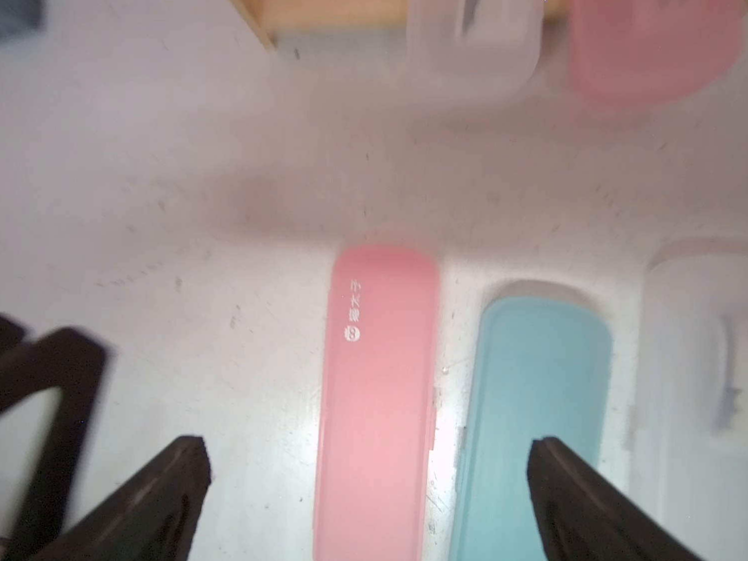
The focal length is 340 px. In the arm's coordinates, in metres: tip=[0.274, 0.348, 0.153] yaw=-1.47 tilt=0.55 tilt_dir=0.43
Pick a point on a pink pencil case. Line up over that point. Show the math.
Pink pencil case: at (377, 421)
Going straight down, the gripper lands at: (413, 358)
Gap right in the image ≈ -0.024 m
Gap up in the image ≈ -0.041 m
Image right, in the arm's axes = (cos(yaw), sin(yaw)) = (cos(-1.47), sin(-1.47)) = (0.101, -0.995)
Image up, in the arm's axes = (-sin(yaw), cos(yaw)) = (0.995, 0.101)
Move = gap right · image right + gap up · image up = -0.024 · (0.101, -0.995) + (-0.041) · (0.995, 0.101) = (-0.043, 0.020) m
Goal = tip + move = (0.274, 0.348) + (-0.043, 0.020) = (0.231, 0.368) m
Length of the move = √((-0.043)² + 0.020²) = 0.047 m
Lined up before the move (within 0.02 m)? 0.047 ≥ 0.02, so no
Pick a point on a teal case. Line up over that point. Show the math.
Teal case: at (541, 373)
Going straight down, the gripper lands at: (413, 358)
Gap right in the image ≈ 0.081 m
Gap up in the image ≈ -0.006 m
Image right, in the arm's axes = (cos(yaw), sin(yaw)) = (cos(-1.47), sin(-1.47)) = (0.101, -0.995)
Image up, in the arm's axes = (-sin(yaw), cos(yaw)) = (0.995, 0.101)
Move = gap right · image right + gap up · image up = 0.081 · (0.101, -0.995) + (-0.006) · (0.995, 0.101) = (0.002, -0.081) m
Goal = tip + move = (0.274, 0.348) + (0.002, -0.081) = (0.276, 0.267) m
Length of the move = √(0.002² + (-0.081)²) = 0.081 m
Lined up before the move (within 0.02 m)? 0.081 ≥ 0.02, so no
